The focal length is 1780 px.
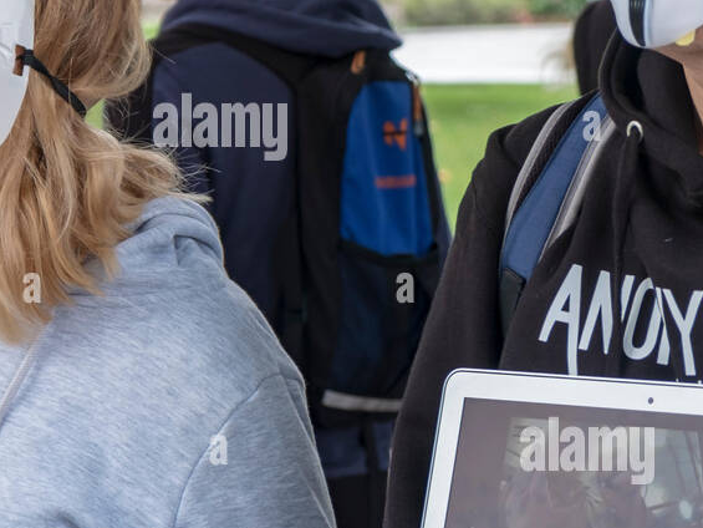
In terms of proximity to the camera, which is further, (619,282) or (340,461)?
(340,461)

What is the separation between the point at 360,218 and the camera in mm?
4306

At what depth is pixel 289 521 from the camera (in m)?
2.34

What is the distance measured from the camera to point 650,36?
217cm

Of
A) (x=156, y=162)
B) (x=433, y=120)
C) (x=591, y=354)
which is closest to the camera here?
(x=591, y=354)

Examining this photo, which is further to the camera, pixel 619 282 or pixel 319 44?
pixel 319 44

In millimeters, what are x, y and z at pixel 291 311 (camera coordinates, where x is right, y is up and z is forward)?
(-143, -114, 4241)

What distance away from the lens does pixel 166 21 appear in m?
4.44

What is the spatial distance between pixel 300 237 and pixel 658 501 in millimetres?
2566

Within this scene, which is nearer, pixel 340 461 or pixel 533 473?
pixel 533 473

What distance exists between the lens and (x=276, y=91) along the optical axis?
4.23m

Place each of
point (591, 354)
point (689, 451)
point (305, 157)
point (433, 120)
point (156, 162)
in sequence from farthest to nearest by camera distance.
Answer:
point (433, 120) → point (305, 157) → point (156, 162) → point (591, 354) → point (689, 451)

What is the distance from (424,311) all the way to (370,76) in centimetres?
59

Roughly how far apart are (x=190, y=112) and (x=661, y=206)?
212 centimetres

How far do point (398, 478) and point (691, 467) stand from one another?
54 cm

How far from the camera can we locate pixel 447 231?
15.0 ft

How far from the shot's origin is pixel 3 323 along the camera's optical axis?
2401 mm

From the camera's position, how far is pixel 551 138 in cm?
224

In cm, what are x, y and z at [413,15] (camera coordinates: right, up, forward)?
(73, 293, 2096)

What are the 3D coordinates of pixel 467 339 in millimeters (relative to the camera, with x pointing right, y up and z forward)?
(141, -92, 2192)

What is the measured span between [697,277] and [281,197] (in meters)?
2.24

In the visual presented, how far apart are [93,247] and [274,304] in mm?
1791

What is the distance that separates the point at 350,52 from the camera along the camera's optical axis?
14.3 ft
